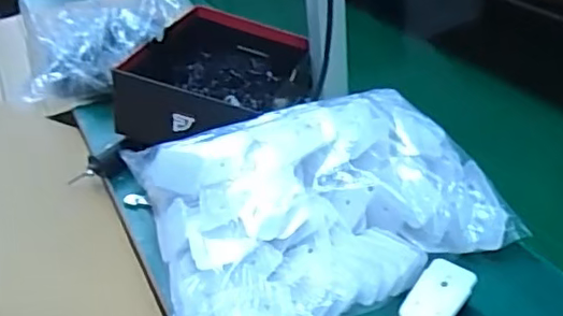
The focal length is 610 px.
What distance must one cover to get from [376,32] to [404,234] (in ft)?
2.090

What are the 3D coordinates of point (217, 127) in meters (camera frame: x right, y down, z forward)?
(-0.069, -0.032, 0.678)

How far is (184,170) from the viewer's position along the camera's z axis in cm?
63.8

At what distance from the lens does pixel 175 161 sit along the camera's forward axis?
65.0 centimetres

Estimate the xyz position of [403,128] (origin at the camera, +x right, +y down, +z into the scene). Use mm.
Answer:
(129, -30, 637)

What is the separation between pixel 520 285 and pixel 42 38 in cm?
76.8

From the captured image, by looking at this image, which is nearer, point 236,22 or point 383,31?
point 236,22

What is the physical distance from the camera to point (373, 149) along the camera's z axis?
24.28 inches

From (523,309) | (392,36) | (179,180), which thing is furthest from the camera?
(392,36)

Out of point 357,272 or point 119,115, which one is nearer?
point 357,272

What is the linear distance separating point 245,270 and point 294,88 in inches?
14.84

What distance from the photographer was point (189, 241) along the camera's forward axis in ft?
1.911

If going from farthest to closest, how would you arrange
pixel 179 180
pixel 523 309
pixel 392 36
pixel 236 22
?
pixel 392 36 → pixel 236 22 → pixel 179 180 → pixel 523 309

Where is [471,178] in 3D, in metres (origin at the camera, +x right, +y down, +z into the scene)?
(0.197, 0.022, 0.619)

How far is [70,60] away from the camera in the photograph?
954 millimetres

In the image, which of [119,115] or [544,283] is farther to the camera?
[119,115]

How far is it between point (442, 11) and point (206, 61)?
739 millimetres

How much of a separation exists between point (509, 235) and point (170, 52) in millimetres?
566

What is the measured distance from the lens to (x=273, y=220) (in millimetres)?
572

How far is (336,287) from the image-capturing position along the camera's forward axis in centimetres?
53.7

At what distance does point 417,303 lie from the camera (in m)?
0.509

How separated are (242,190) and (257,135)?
3.13 inches

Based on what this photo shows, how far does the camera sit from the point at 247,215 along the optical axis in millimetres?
577
